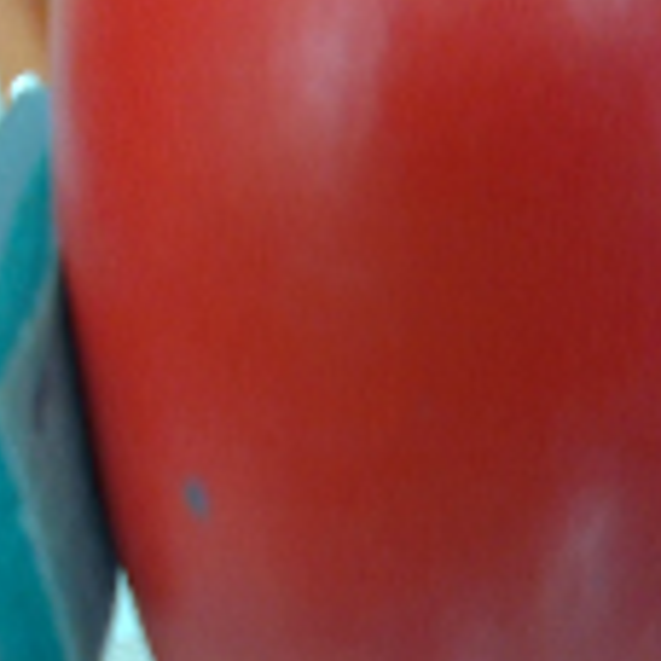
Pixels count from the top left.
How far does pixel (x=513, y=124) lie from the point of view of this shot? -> Close to 4.1 cm.
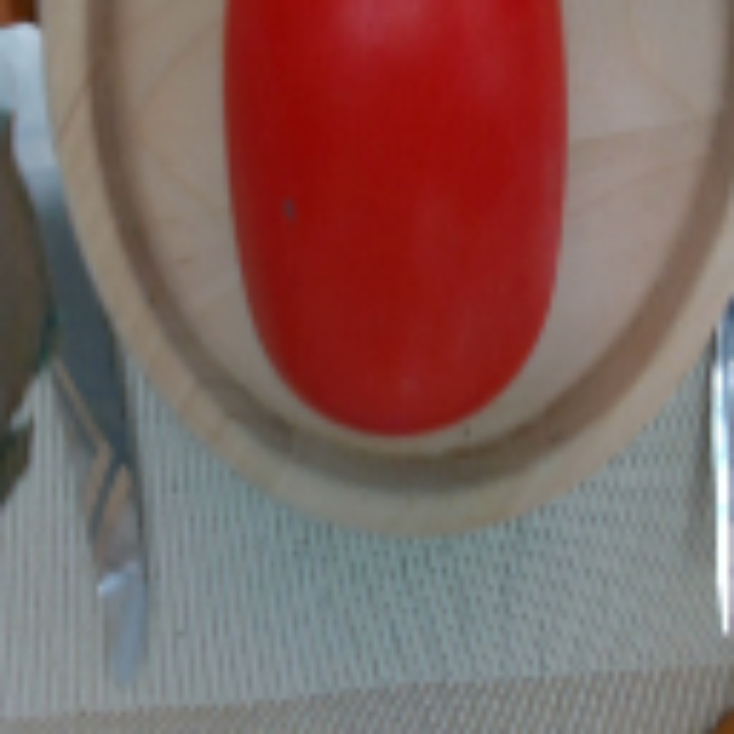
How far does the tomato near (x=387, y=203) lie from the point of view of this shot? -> Close to 8.0 cm.
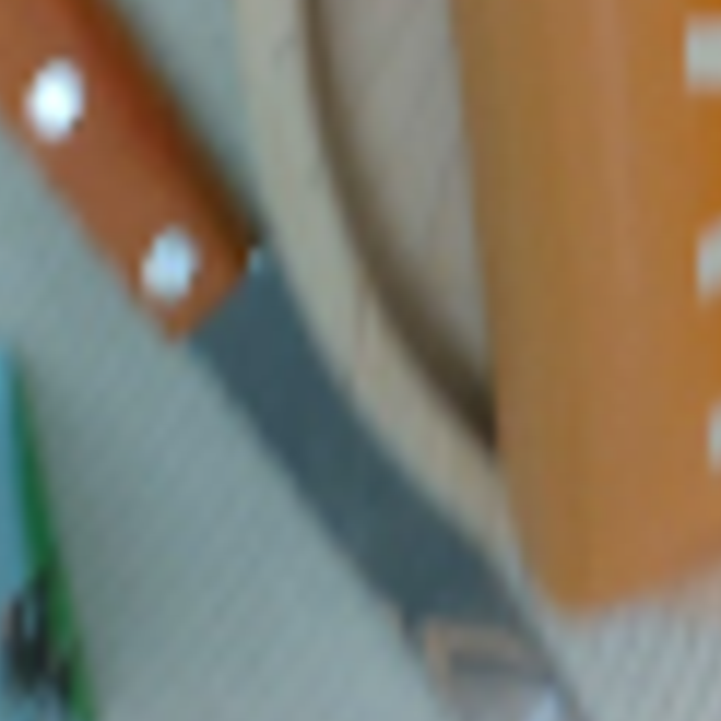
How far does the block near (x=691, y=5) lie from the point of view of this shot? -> Close to 12.4 cm.
